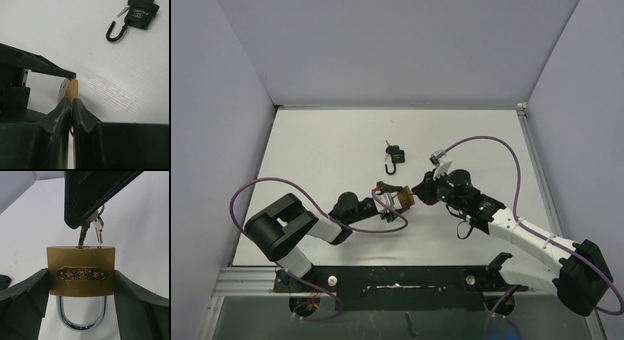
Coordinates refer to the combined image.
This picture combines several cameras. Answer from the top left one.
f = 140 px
Camera-to-surface at 15,25 range? It's 45.0 centimetres away.
Camera-to-black padlock located at 141,15 range? It's 29.6 centimetres away.
Camera-to-surface at 128,18 range? It's 30.5 centimetres away.
Camera-to-surface at 6,47 range? It's 15.2 centimetres away.
Camera-to-surface at 4,75 range? It's 17.7 centimetres away.
